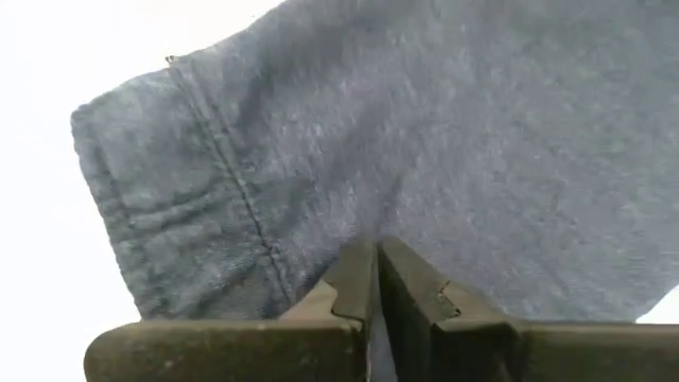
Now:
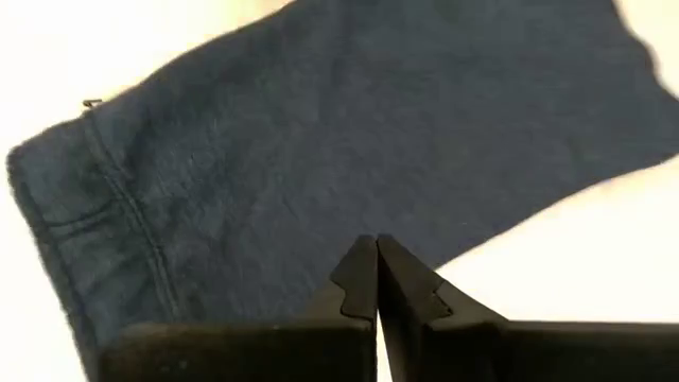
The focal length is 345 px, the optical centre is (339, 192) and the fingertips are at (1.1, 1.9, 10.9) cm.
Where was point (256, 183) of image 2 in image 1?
[398, 161]
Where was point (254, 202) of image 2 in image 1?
[396, 188]
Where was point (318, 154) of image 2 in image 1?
[478, 124]
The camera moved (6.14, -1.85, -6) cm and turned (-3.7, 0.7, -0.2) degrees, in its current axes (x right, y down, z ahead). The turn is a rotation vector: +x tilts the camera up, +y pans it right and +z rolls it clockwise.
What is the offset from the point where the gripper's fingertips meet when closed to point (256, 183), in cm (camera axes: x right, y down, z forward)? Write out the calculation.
Match in image 1: (398, 161)
Lens distortion: small
Without the rotation = (398, 161) rotated by (3.7, -0.7, 0.2) degrees = (394, 139)
Disparity in x = 394 - 256 = 138 px
Pixels from centre = 394 - 339 = 55 px
Depth = (focal length × move right - pixels from centre × move ahead) / disparity = (345 × 6.14 - 55 × (-6)) / 138 = (2118.3 - (-330)) / 138 = 2448.3 / 138 = 17.7 cm
Right of the camera = (x - centre x) × depth / focal length = (256 - 339) × 17.7 / 345 = -4.3 cm
Down from the camera = (y - centre y) × depth / focal length = (183 - 192) × 17.7 / 345 = -0.5 cm
From the fingertips = (right, down, depth) - fingertips = (-4.3, -0.5, 17.7) - (1.1, 1.9, 10.9) = (-5.4, -2.4, 6.8) cm
Between the fingers? no
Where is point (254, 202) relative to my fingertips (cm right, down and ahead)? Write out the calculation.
Match in image 1: (396, 188)
Lens distortion: small
Without the rotation = (396, 188) rotated by (3.7, -0.7, 0.2) degrees = (392, 166)
Disparity in x = 392 - 254 = 138 px
Pixels from centre = 392 - 339 = 53 px
Depth = (focal length × move right - pixels from centre × move ahead) / disparity = (345 × 6.14 - 53 × (-6)) / 138 = (2118.3 - (-318)) / 138 = 2436.3 / 138 = 17.7 cm
Right of the camera = (x - centre x) × depth / focal length = (254 - 339) × 17.7 / 345 = -4.4 cm
Down from the camera = (y - centre y) × depth / focal length = (202 - 192) × 17.7 / 345 = 0.5 cm
From the fingertips = (right, down, depth) - fingertips = (-4.4, 0.5, 17.7) - (1.1, 1.9, 10.9) = (-5.5, -1.4, 6.8) cm
Between the fingers? no
